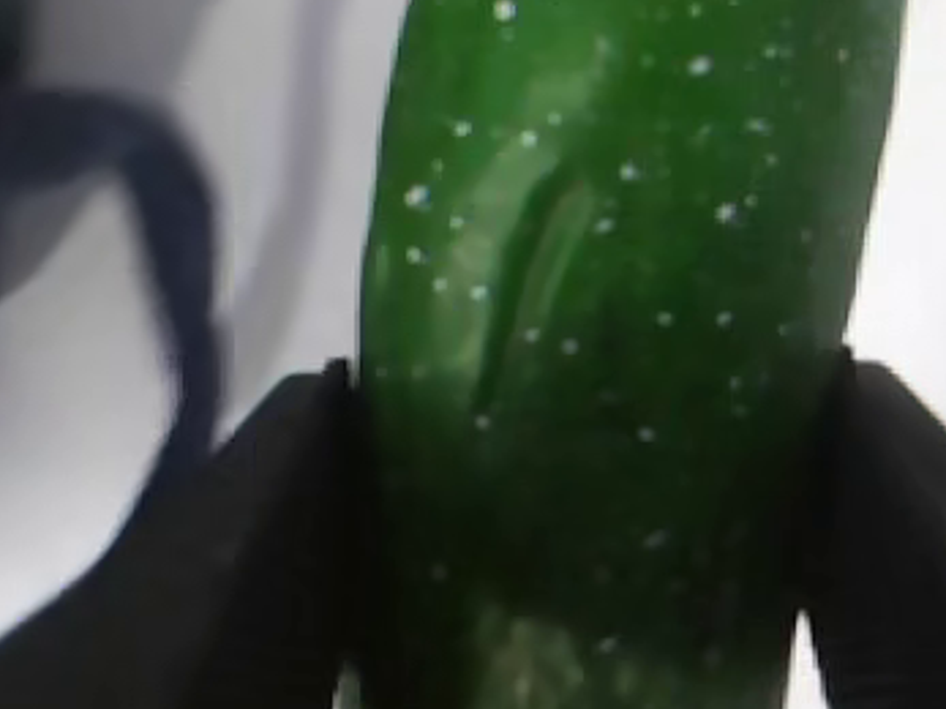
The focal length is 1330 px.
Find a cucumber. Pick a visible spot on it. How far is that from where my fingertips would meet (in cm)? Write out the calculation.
Where the fingertips would meet: pixel (576, 453), depth ~ 12.1 cm
Cucumber: pixel (647, 61), depth ~ 10.2 cm
Forward = object depth - fingertip depth = 10.2 - 12.1 = -1.9 cm
Right of the fingertips ~ 0.6 cm
Down from the fingertips ~ -3.4 cm
Total distance = sqrt(forward**2 + right**2 + down**2) = sqrt((-1.9)**2 + 0.6**2 + (-3.4)**2) = 3.9 cm
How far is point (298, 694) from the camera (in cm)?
9.8
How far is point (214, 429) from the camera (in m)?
0.30
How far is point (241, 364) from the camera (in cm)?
29.7
